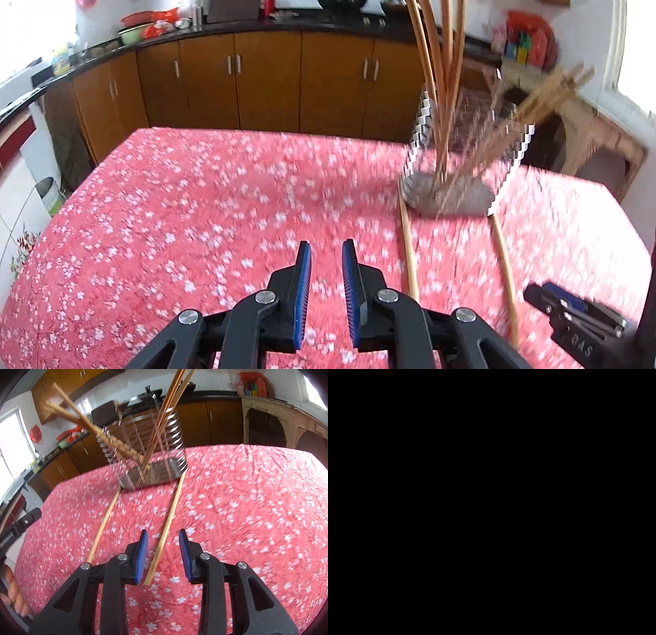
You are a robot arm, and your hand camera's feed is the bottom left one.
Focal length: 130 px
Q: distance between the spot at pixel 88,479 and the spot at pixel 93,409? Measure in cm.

192.1 centimeters

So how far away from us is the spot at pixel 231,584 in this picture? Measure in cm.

6.0 centimeters

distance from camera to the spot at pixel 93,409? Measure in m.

1.348 meters

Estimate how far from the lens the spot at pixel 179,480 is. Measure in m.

0.235 meters

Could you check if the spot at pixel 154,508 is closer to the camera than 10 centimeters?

no

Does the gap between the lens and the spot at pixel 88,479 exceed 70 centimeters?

no

